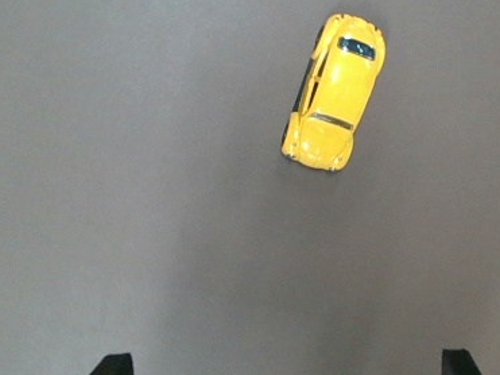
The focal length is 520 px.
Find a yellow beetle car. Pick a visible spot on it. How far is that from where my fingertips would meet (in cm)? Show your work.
Where the fingertips would meet: pixel (290, 359), depth: about 16.4 cm
Yellow beetle car: pixel (347, 60), depth: about 33.4 cm
Forward = object depth - fingertip depth = 33.4 - 16.4 = 17.0 cm
Right of the fingertips: about 2.5 cm
Down from the fingertips: about -13.0 cm
Distance = sqrt(forward^2 + right^2 + down^2) = sqrt(17.0^2 + 2.5^2 + (-13.0)^2) = 21.5 cm
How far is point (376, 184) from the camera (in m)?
0.39
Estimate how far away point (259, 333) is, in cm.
40.6
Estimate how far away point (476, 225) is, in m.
0.41
